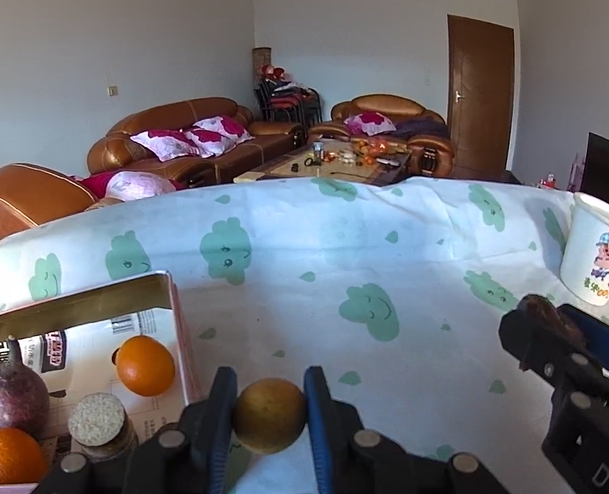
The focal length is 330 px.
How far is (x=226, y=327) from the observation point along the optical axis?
0.756 ft

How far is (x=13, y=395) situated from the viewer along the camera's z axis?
0.112 metres

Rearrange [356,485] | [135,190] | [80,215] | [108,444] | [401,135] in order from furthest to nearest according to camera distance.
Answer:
[401,135], [135,190], [80,215], [108,444], [356,485]

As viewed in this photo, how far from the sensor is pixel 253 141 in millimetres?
3019

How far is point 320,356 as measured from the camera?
20.6 cm

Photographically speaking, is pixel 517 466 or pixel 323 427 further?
pixel 517 466

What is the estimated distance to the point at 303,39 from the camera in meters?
3.840

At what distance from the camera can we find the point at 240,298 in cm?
26.1

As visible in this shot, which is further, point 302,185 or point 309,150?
point 309,150

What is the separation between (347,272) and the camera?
11.58 inches

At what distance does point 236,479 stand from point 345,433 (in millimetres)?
89

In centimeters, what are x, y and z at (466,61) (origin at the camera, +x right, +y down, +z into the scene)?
(213.1, -245.9, 338.0)

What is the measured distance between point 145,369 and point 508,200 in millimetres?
410

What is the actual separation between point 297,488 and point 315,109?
4398 millimetres

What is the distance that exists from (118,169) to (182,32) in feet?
6.140

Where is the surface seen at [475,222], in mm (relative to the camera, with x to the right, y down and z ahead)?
(187, -32, 322)

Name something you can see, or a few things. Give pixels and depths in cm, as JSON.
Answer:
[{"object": "table", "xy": [386, 228], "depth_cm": 30.1}, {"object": "yellowish fruit", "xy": [269, 415], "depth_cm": 9.5}, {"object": "tin", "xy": [172, 298], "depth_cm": 18.6}]

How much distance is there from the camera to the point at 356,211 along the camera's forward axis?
300 mm
